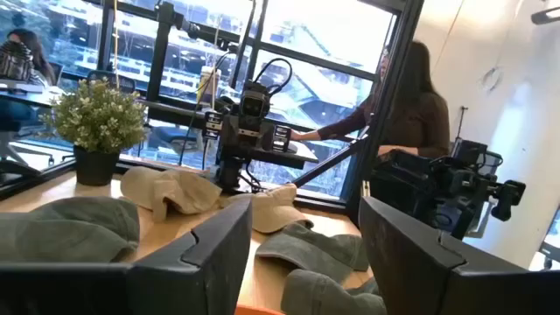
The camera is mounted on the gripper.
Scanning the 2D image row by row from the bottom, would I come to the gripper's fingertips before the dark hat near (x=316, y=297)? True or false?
false
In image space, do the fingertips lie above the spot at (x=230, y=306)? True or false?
true
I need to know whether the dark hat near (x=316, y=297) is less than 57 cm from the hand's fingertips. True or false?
true
